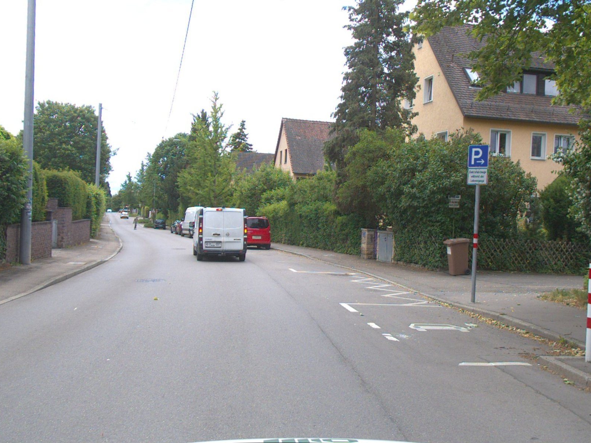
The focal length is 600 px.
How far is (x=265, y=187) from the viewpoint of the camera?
47.6 m

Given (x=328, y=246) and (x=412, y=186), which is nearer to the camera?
(x=412, y=186)

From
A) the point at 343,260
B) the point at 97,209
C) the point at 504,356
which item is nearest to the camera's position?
the point at 504,356

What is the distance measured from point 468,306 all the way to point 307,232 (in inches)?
869

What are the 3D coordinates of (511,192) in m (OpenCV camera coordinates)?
(7.29, -0.94, 20.33)

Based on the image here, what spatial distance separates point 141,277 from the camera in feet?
56.2

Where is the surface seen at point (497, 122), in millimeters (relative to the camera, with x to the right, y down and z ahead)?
(9246, -4350, 27531)

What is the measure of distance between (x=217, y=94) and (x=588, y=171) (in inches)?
2404

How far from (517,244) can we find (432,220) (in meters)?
2.75

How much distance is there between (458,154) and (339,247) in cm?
956

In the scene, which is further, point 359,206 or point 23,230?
point 359,206

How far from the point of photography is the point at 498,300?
40.3ft

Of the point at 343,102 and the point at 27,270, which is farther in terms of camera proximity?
the point at 343,102

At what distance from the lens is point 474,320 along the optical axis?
10111 millimetres

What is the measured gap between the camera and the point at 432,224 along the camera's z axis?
64.8 ft

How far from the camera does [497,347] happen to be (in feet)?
25.6

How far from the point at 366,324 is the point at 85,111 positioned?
5359 cm

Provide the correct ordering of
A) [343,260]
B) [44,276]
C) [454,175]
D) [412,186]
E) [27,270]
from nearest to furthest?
[44,276], [27,270], [454,175], [412,186], [343,260]

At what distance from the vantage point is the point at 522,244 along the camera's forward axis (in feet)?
63.4

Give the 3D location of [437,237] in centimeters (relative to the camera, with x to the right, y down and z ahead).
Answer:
(459, 49, 1949)

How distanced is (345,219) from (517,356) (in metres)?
19.9

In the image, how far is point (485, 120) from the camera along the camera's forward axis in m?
27.4

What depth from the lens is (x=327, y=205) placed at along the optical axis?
2953 cm
